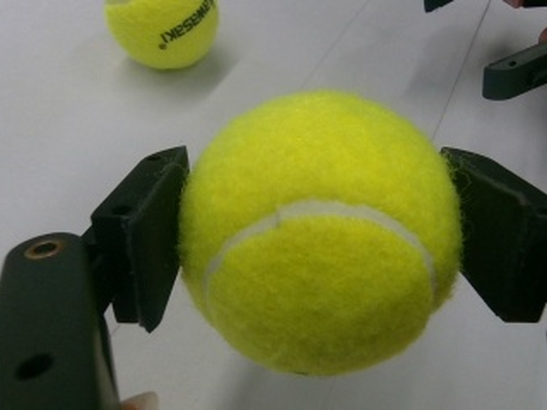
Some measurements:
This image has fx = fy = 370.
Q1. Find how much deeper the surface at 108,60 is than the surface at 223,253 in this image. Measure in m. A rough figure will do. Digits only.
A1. 0.17

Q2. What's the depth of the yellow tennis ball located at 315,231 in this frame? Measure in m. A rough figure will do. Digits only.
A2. 0.07

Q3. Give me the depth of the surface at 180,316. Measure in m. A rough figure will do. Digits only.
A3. 0.16

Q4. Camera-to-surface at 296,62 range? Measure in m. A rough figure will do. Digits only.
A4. 0.27

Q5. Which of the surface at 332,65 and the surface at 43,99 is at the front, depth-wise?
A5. surface at 43,99

